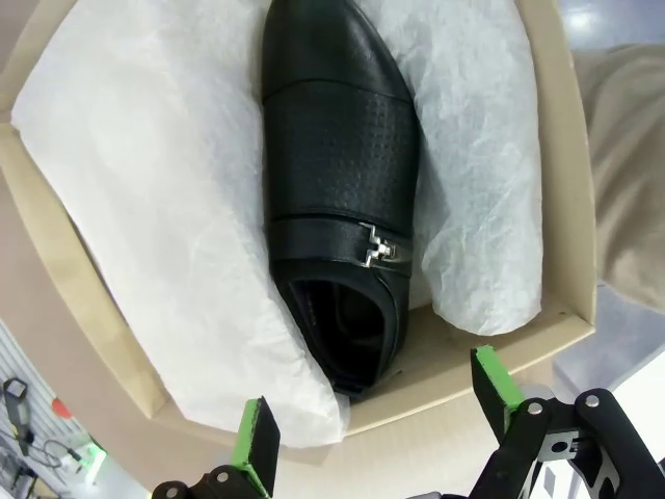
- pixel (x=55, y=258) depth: 0.270 metres
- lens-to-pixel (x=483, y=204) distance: 0.206 metres
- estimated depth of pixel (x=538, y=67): 0.197 metres
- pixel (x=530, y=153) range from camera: 0.200 metres
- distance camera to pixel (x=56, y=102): 0.206 metres
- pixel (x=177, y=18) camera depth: 0.147 metres
